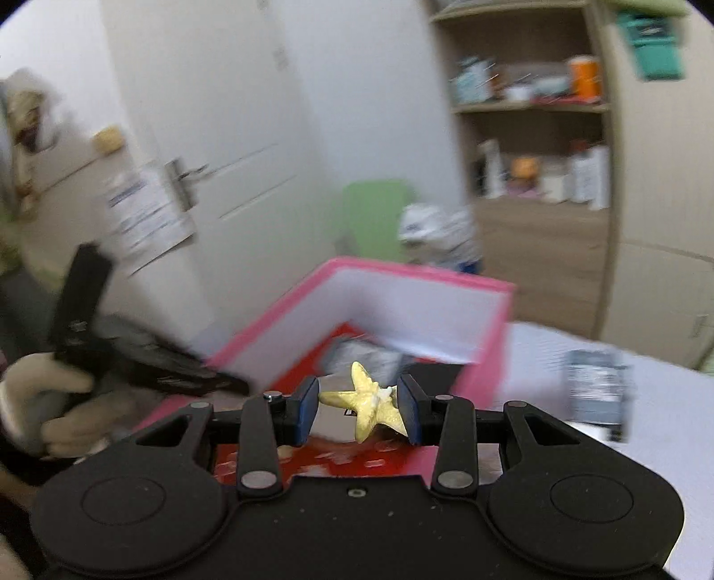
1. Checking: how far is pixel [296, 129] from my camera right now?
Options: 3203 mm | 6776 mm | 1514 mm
1514 mm
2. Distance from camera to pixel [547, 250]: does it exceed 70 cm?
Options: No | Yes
Yes
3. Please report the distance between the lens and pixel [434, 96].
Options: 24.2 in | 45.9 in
45.9 in
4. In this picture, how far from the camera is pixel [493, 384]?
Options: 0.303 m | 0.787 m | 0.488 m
0.303 m
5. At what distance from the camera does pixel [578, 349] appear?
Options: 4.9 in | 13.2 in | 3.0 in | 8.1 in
13.2 in
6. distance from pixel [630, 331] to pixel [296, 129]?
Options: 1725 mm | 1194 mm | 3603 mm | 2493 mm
1725 mm
